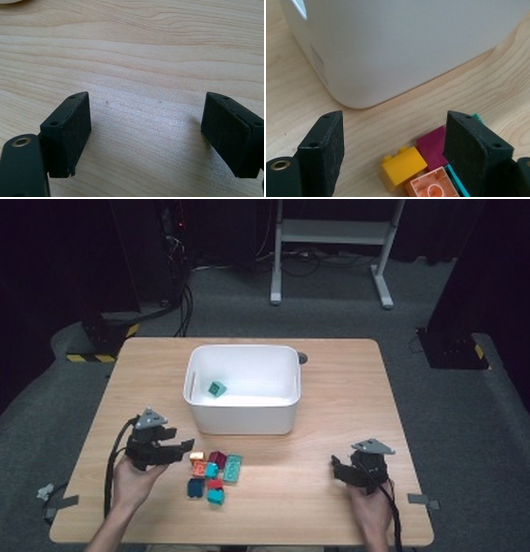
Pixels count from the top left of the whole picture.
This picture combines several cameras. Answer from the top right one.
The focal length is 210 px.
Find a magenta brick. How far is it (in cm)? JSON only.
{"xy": [432, 144], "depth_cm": 18.3}
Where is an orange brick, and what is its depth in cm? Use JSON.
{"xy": [434, 190], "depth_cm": 16.9}
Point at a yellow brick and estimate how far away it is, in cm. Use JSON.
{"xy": [403, 166], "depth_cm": 16.1}
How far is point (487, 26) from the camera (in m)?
0.196
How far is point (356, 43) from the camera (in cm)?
12.8
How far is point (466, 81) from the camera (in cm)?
25.1
